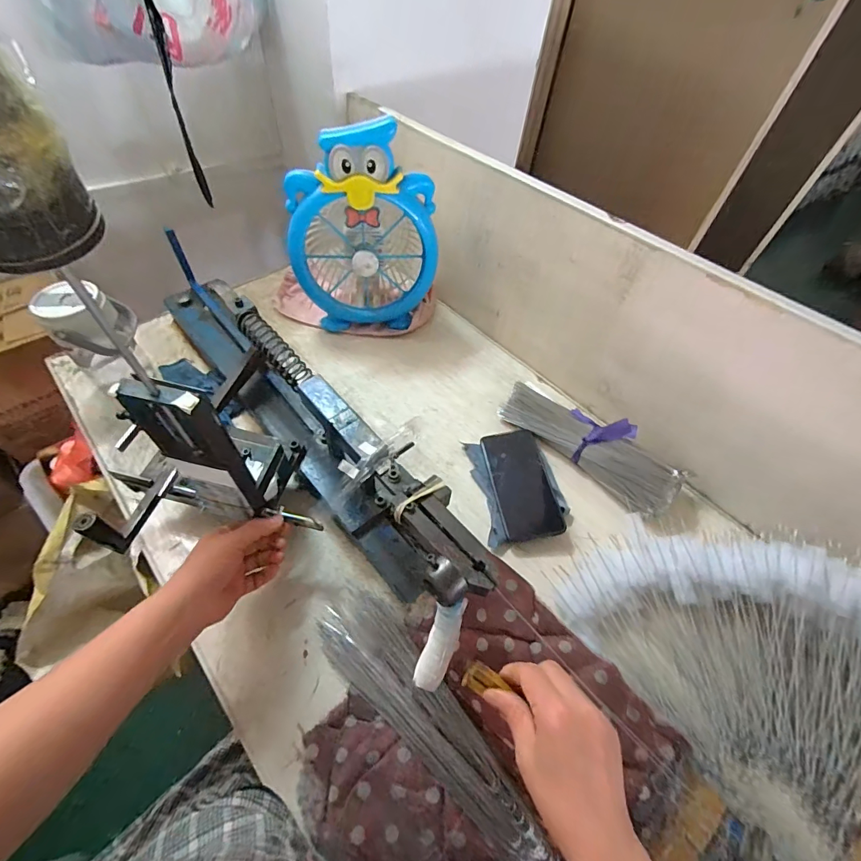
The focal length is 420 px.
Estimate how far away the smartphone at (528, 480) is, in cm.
57.4
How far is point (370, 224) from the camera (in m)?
0.591
